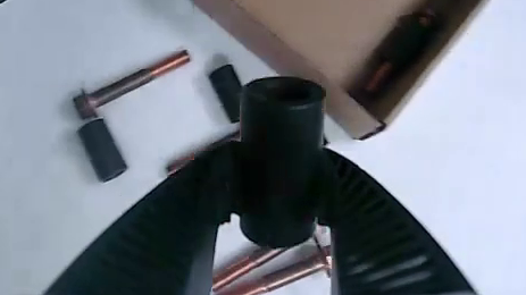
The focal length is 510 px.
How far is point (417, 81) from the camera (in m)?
0.292
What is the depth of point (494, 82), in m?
0.348
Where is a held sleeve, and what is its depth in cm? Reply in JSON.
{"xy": [282, 117], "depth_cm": 11.9}
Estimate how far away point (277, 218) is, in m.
0.128
